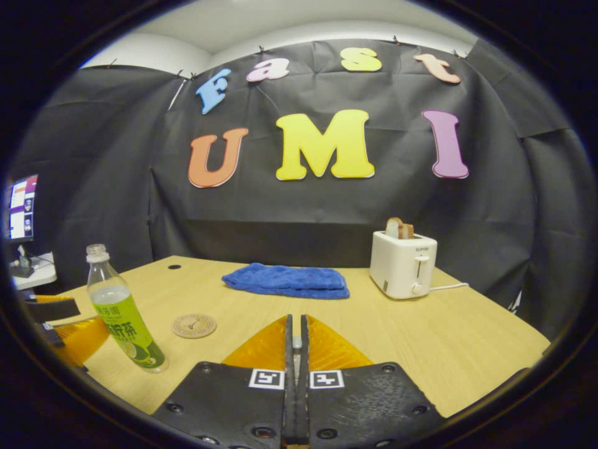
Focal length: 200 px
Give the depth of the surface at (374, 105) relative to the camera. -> 0.614 meters
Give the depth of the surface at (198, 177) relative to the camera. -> 0.831 meters
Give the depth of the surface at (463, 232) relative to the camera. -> 0.554 meters
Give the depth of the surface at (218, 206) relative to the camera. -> 0.801 meters
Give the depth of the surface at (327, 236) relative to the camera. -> 0.700 meters
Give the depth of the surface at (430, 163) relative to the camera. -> 0.556 meters
